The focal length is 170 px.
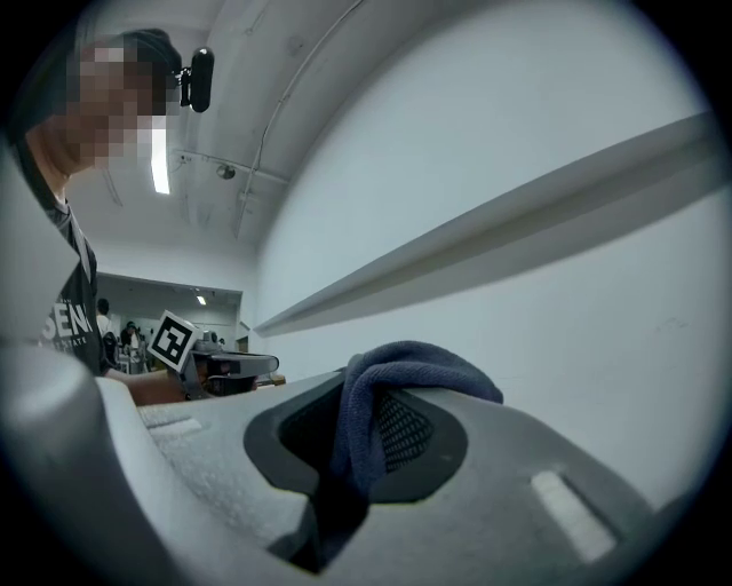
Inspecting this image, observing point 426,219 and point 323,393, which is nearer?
point 323,393

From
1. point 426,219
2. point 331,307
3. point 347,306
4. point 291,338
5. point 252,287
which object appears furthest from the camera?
point 252,287

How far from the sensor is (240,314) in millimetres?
2444

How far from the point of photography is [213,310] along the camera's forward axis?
12.608 feet

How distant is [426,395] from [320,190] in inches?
48.24

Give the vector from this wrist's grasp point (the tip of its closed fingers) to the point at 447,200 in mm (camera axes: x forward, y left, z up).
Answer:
(295, -229, 285)

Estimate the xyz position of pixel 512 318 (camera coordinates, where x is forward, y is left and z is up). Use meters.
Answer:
(0.385, -0.409, -0.082)

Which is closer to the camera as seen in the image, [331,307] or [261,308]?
[331,307]

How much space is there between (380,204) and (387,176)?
11.8 cm

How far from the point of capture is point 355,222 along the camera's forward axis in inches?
27.43

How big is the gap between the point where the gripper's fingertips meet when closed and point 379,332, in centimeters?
65.1

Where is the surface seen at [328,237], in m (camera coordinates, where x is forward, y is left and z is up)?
(0.845, 0.176, 0.260)

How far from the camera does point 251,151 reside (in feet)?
4.532

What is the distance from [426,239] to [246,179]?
2.416m

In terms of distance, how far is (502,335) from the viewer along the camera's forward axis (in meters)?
0.399

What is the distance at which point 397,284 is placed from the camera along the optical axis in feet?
2.279

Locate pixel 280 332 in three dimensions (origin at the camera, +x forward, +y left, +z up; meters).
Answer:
(1.728, 0.890, -0.469)

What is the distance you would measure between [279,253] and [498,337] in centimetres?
170.6

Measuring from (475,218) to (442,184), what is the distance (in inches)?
5.18

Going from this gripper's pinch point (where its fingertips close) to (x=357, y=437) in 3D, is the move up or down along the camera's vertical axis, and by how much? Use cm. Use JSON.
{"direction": "down", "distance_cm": 3.2}

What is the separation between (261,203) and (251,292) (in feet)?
4.763

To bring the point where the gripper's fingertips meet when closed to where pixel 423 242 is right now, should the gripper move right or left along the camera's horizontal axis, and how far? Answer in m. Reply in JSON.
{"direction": "right", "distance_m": 0.187}

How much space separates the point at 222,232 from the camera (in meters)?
2.508

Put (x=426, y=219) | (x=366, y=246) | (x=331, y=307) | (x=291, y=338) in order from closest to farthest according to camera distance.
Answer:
(x=426, y=219) < (x=366, y=246) < (x=331, y=307) < (x=291, y=338)

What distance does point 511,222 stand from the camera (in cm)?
39.6

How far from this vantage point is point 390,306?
711mm

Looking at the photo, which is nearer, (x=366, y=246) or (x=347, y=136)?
(x=366, y=246)
